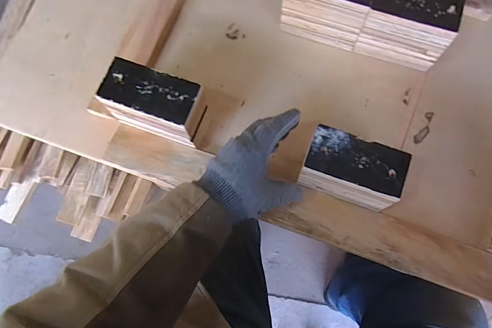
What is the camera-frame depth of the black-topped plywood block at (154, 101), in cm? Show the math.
Edge pixels: (99, 85), (195, 117)
Physical span across the line of sight ≈ 13.3 cm
Span in pixels = √((195 - 99)² + (117 - 85)²) = 101 px
Focal length ≈ 330 px
Depth = focal length · physical span / span in pixels = 330 · 13.3 / 101 = 43.5 cm
